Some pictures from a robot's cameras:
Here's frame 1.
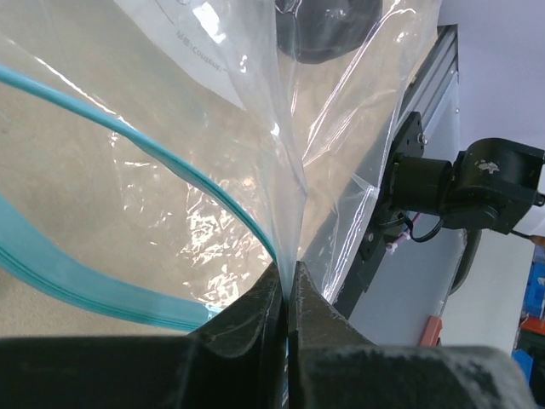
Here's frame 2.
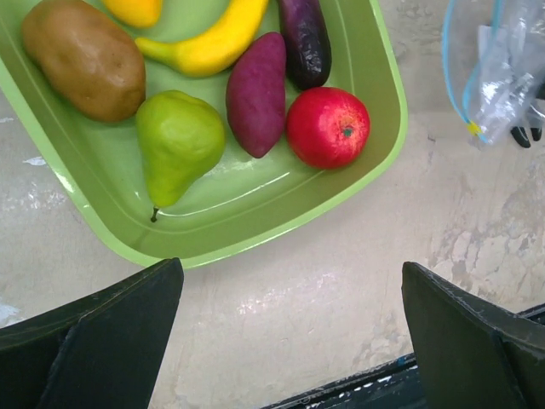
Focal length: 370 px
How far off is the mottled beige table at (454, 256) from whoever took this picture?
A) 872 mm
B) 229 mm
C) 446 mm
C
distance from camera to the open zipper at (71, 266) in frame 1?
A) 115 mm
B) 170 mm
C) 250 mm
B
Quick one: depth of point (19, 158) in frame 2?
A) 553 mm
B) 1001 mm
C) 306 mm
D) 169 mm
C
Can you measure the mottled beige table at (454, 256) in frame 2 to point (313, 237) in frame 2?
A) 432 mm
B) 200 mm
B
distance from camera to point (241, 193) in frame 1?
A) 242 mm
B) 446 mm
A
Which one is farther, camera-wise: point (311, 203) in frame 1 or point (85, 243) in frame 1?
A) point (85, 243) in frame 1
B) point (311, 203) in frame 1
B
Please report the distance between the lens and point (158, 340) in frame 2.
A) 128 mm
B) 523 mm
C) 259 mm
A
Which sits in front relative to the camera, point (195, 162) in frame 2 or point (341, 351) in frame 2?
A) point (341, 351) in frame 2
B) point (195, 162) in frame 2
B
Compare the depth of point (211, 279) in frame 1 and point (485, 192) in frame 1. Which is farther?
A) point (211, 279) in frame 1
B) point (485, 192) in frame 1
B
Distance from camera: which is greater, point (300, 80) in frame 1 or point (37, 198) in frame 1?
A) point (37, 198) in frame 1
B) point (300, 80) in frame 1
B
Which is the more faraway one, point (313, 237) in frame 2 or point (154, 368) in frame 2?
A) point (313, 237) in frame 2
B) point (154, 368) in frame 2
A
